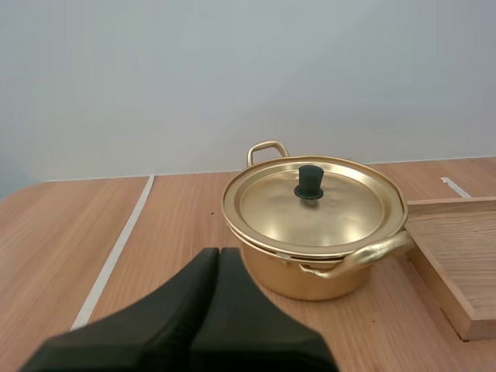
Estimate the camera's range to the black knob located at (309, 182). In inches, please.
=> The black knob located at (309, 182) lies at roughly 10.8 in from the camera.
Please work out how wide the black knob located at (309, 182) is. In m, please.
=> The estimated width of the black knob located at (309, 182) is 0.020 m.
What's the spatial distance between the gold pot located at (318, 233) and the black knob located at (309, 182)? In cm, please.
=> From the gold pot located at (318, 233) to the black knob located at (309, 182) it is 5.1 cm.
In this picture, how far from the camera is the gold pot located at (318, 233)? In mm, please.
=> The gold pot located at (318, 233) sits 244 mm from the camera.
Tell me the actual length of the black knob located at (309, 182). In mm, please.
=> The longest visible dimension of the black knob located at (309, 182) is 33 mm.
